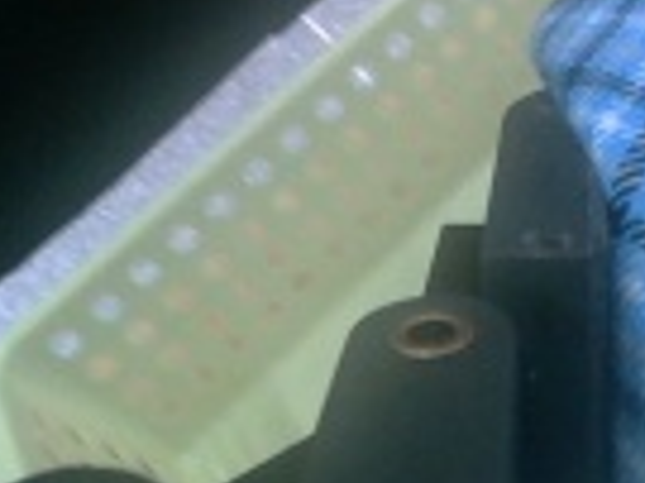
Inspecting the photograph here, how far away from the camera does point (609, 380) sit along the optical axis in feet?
0.27

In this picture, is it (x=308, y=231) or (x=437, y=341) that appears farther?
(x=308, y=231)

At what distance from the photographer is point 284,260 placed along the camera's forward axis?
14.23 inches

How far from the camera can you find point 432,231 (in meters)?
0.38

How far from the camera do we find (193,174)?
1.089 feet

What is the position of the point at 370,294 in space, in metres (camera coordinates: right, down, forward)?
(0.018, 0.018, 0.377)

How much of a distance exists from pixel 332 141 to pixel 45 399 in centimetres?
11.2

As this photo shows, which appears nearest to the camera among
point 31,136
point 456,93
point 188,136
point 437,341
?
point 437,341

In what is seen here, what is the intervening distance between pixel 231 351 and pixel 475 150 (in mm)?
107

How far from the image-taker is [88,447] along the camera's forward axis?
0.34m

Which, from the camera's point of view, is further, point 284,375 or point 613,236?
point 284,375

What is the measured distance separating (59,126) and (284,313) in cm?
84.7

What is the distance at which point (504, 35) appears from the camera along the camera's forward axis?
0.35 meters

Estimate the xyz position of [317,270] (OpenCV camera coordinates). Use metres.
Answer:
(0.000, 0.009, 0.370)

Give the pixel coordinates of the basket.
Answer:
(274, 231)

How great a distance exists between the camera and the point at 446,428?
0.07 m

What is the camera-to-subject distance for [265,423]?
0.37m

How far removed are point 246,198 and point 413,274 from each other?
67 mm
